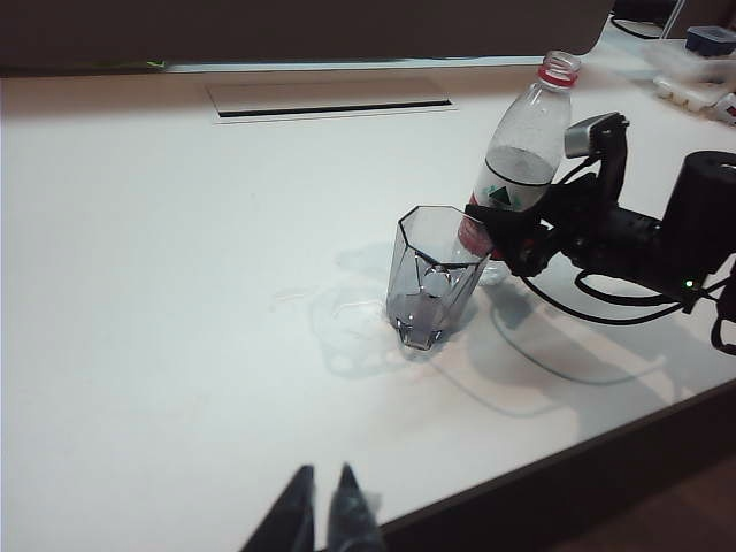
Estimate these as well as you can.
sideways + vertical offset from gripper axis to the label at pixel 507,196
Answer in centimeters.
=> 12.1 centimeters right, 8.3 centimeters down
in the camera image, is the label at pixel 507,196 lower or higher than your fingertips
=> higher
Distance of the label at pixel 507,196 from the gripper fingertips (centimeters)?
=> approximately 40.6 centimeters
